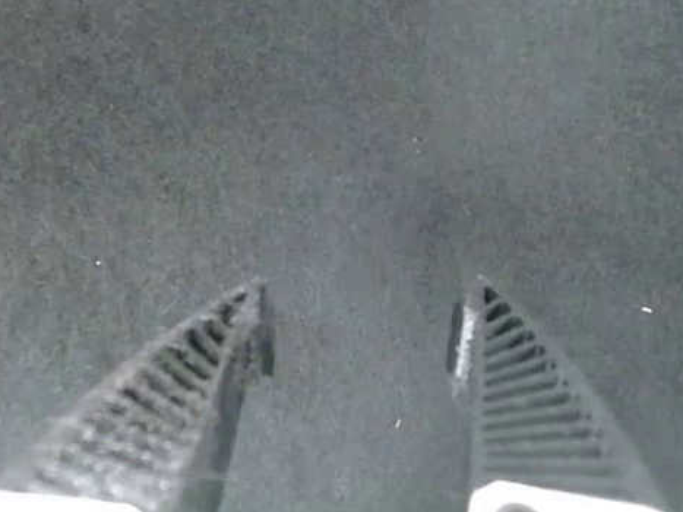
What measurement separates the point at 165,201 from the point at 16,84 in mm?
56

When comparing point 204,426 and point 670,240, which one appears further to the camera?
point 670,240

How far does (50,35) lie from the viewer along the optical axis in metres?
0.19

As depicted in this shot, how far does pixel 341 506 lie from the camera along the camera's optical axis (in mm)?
185

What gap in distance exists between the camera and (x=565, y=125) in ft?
0.63

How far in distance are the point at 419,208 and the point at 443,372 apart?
0.05m

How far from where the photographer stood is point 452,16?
19.2 cm

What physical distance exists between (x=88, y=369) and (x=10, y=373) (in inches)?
0.84

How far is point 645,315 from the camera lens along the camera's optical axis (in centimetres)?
19.2

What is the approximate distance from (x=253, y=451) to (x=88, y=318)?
0.06 meters

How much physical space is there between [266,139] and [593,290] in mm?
101

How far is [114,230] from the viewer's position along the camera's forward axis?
0.18m

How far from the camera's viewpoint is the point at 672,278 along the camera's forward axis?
193 mm

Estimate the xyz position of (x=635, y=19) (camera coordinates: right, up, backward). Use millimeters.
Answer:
(86, 69, -194)

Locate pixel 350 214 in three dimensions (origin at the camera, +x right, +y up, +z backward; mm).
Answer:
(2, 12, -189)

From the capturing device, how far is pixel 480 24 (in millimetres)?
192

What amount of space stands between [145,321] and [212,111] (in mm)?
62

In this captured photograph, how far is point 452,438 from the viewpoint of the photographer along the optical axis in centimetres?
18.7

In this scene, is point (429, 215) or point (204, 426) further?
point (429, 215)

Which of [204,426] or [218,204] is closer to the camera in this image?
[204,426]

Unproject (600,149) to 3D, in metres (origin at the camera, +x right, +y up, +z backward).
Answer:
(0.074, 0.031, -0.193)
